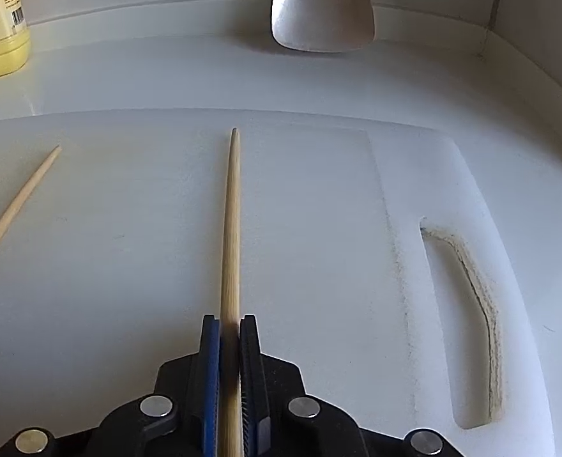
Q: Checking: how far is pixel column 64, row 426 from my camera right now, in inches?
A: About 3.9 inches
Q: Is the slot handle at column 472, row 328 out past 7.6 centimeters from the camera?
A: Yes
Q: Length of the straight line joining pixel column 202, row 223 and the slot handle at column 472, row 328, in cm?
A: About 12.2 centimeters
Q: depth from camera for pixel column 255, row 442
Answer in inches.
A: About 2.7 inches
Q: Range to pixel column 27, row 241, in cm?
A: About 15.4 centimeters
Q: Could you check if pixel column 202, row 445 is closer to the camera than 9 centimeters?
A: Yes
